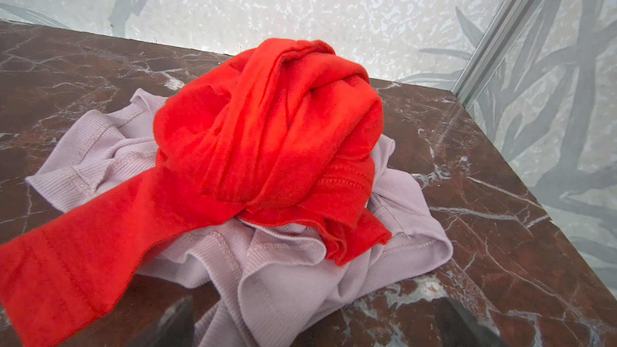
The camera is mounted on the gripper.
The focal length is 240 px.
**If I wanted my jaws lined up with the red cloth seen at (267, 133), how far would I slide sideways in centimetres? Round it. Spell it out.**
Two centimetres to the left.

**Quick one: depth of the lilac cloth seen at (279, 286) in centimetres? Round it. Spell it out.**
Thirteen centimetres.

**Would a move to the left bring the gripper in line with the lilac cloth seen at (279, 286)?**
Yes.

**Please estimate how far the red cloth seen at (267, 133) lies ahead of the gripper tips along its pointing axis. [centimetres] Round it. Spell it out.**
Six centimetres.

**In the wrist camera image, does the gripper need to move up or down to point straight at the red cloth seen at (267, 133)?**
Up.

